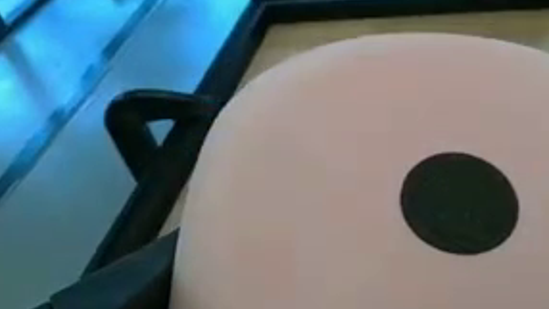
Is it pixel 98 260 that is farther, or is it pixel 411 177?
pixel 98 260

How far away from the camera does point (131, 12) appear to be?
2.345 metres

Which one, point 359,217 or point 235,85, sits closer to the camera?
point 359,217

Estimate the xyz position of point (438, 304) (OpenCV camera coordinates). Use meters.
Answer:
(0.019, 0.017, 0.069)

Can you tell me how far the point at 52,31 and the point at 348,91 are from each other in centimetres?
246.8

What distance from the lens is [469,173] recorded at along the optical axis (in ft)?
0.256

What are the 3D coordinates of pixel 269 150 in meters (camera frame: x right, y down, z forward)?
(0.000, -0.001, 0.084)

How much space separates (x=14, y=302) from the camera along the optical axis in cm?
147.3

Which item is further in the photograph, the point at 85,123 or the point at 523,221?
the point at 85,123

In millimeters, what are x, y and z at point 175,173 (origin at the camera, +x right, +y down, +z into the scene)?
(-63, 13, 424)

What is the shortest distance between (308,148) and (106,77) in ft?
6.757

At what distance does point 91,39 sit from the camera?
2266 millimetres

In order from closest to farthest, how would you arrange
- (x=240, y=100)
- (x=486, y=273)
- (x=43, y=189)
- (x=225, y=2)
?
(x=486, y=273), (x=240, y=100), (x=43, y=189), (x=225, y=2)

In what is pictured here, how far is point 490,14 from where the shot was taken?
0.489 m

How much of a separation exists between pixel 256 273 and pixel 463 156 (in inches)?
1.21

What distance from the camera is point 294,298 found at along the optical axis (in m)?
0.071

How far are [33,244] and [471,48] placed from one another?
5.350 feet

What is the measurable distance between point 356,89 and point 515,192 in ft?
0.088

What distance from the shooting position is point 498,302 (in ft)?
0.224

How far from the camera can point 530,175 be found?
0.077m

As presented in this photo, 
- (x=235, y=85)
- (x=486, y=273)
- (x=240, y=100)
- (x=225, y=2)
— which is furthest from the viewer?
(x=225, y=2)

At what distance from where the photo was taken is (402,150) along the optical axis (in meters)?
0.081
